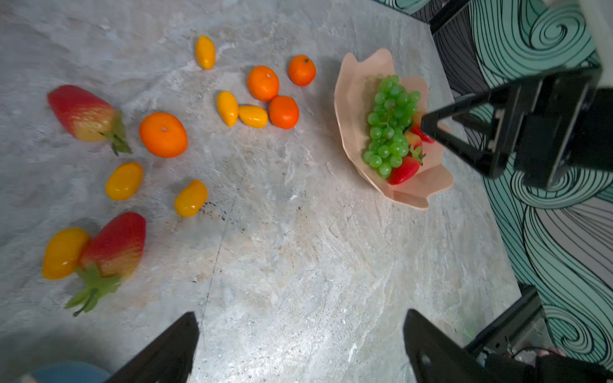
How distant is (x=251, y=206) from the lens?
0.264 meters

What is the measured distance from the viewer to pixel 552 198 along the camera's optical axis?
0.498 m

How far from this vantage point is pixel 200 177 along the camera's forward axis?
0.805 ft

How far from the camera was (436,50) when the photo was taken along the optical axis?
60.4 centimetres

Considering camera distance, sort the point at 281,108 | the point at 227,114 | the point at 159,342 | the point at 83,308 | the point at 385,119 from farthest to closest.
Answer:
the point at 385,119 → the point at 281,108 → the point at 227,114 → the point at 83,308 → the point at 159,342

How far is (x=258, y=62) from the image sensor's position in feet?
1.060

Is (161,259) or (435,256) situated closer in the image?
(161,259)

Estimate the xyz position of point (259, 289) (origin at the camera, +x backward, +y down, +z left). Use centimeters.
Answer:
(-24.5, 10.5, 5.5)

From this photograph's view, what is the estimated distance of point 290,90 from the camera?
1.109 feet

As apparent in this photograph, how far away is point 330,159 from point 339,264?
14.8 centimetres

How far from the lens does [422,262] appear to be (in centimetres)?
37.8

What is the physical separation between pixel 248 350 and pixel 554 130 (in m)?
0.298

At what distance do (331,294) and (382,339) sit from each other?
101 mm

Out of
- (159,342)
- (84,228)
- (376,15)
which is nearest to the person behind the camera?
(159,342)

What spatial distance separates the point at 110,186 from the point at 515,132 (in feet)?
1.055

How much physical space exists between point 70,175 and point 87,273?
0.305 feet

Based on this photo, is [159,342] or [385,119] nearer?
[159,342]

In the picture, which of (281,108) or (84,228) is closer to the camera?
(84,228)

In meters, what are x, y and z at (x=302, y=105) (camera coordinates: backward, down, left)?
(-0.342, -0.127, 0.006)

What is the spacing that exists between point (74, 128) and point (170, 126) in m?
0.073

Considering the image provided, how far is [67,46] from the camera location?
0.218 metres

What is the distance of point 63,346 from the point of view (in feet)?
0.546

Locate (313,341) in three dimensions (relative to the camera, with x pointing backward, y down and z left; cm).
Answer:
(-25.8, 17.1, -0.9)
